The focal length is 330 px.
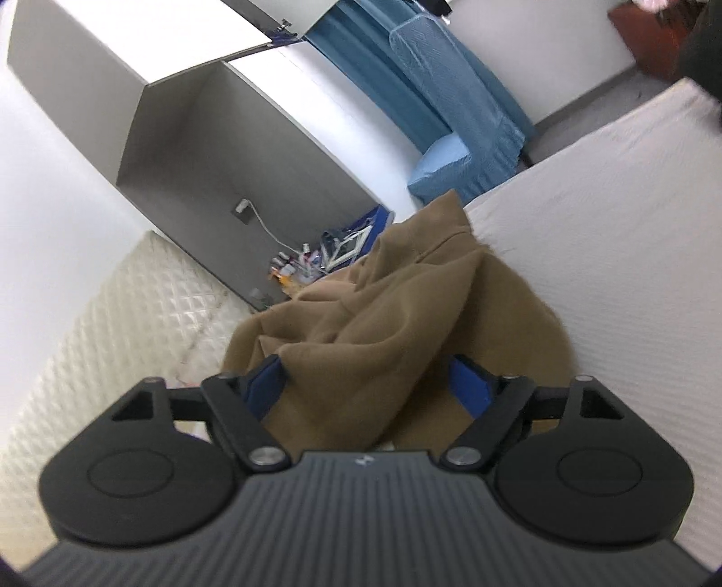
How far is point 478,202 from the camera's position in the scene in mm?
499

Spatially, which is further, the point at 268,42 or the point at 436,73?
the point at 268,42

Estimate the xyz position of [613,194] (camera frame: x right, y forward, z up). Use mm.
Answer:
(269, 281, 91)

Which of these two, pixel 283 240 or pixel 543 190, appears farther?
pixel 283 240

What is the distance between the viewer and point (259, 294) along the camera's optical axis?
1.185 meters

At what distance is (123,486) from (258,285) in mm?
1216

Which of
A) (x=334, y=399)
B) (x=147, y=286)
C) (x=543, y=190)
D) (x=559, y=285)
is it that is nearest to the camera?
(x=334, y=399)

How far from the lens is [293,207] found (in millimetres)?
1297

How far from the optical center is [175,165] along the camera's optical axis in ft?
3.730

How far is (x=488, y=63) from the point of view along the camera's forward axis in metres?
1.459

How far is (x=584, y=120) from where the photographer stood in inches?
53.99

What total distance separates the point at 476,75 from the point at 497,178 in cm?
45.6

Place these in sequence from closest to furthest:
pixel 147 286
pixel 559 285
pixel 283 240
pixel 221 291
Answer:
pixel 559 285 → pixel 147 286 → pixel 221 291 → pixel 283 240

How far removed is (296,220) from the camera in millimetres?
1331

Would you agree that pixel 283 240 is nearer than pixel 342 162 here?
No

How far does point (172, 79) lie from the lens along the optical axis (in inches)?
29.88

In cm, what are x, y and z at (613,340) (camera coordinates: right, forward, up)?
(19.3, 20.6, -4.8)

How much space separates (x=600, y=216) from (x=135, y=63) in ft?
3.749

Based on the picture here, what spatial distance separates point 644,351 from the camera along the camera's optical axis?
0.178m

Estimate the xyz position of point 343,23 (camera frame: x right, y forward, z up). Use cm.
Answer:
(-11.7, 141.8, 137.6)

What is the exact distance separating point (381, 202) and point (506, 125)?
0.636 meters

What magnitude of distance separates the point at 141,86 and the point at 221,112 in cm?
41.7

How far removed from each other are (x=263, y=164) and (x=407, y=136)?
88.6 centimetres
